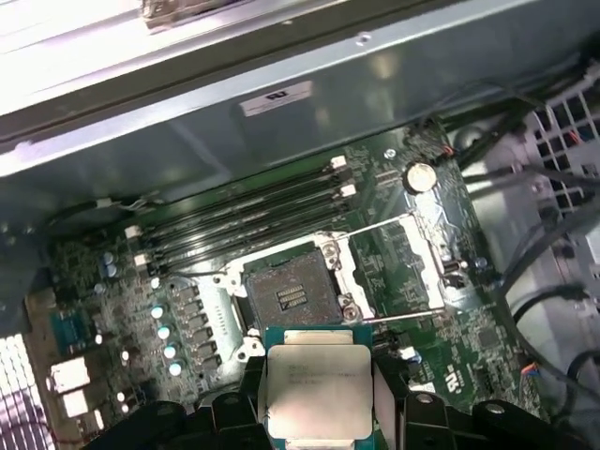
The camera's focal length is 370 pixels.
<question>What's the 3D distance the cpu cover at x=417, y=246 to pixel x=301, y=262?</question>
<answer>I'd say 3.3 inches.</answer>
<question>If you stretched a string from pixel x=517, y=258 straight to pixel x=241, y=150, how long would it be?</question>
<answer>Roughly 8.5 inches.</answer>
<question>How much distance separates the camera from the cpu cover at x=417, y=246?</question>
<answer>It's roughly 10.3 inches from the lens.</answer>
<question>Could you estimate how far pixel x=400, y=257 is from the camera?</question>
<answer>The depth is 10.4 inches.</answer>
